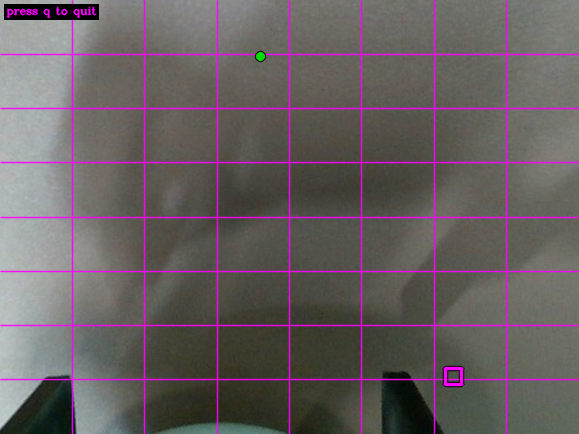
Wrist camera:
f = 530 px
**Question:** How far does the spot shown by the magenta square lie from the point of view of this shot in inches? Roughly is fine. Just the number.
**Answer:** 7

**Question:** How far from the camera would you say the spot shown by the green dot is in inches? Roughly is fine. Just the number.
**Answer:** 5

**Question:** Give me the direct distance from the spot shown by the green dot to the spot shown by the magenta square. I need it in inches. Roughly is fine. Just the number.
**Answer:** 5

